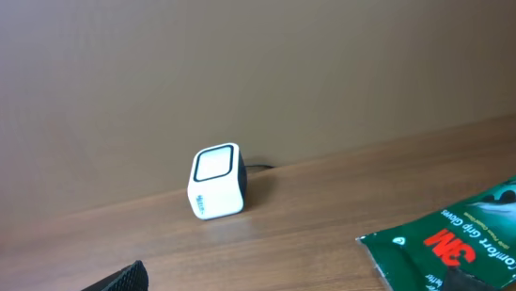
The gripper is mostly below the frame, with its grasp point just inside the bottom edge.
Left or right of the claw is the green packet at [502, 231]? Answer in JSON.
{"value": "right"}
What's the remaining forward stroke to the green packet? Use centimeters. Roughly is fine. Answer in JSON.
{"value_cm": 18}
